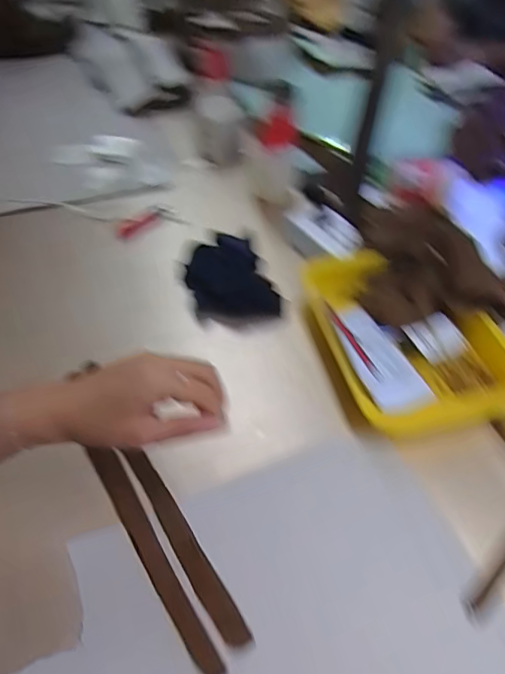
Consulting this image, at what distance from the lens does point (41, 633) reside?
15.06 inches

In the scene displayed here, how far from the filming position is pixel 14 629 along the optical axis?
379mm

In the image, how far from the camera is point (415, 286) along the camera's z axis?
60.8 centimetres

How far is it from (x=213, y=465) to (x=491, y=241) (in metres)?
0.527

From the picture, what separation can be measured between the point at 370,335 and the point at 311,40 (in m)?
0.754

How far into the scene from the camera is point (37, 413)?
0.342 m

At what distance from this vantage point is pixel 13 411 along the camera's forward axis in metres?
0.344

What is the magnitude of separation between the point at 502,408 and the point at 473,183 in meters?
0.434

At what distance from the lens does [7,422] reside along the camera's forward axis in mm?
342

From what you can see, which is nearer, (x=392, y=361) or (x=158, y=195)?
(x=392, y=361)

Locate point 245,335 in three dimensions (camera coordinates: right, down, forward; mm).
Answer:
(-9, -2, 603)

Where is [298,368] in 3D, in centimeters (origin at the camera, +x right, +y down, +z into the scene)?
(5.2, 3.5, 55.5)

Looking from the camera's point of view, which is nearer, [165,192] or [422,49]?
[165,192]

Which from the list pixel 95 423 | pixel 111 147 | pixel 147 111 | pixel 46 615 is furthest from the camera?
pixel 147 111

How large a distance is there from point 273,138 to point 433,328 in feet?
1.251

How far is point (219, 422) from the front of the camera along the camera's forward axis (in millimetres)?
362

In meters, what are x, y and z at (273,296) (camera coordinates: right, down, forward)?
(0.026, -0.052, 0.620)

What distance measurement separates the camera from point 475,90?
0.968 m

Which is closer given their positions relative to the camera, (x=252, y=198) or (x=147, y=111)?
(x=252, y=198)

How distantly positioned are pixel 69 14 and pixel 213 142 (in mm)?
532

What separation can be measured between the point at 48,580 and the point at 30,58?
111.0cm

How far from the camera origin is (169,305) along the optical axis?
65.6 centimetres

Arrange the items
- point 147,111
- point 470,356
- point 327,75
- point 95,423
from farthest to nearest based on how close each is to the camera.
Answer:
1. point 327,75
2. point 147,111
3. point 470,356
4. point 95,423
